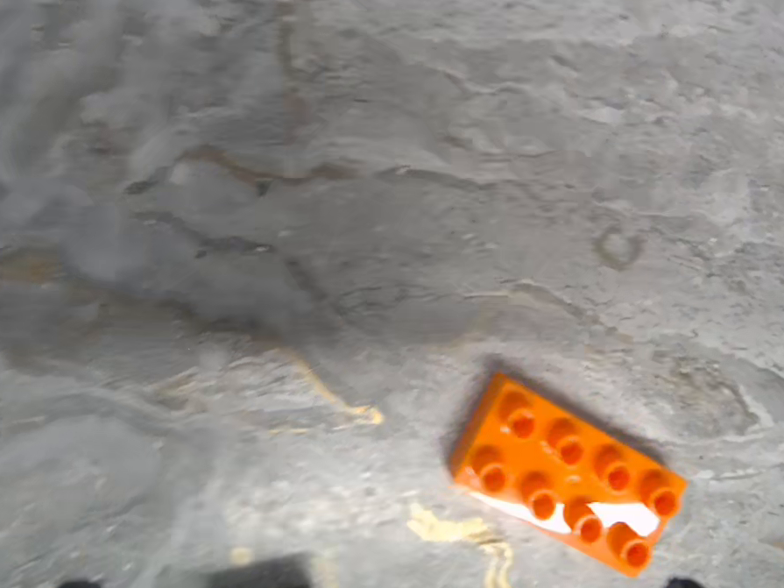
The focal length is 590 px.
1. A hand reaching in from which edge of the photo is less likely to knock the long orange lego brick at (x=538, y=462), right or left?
left
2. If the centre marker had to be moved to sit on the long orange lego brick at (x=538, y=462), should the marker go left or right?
right
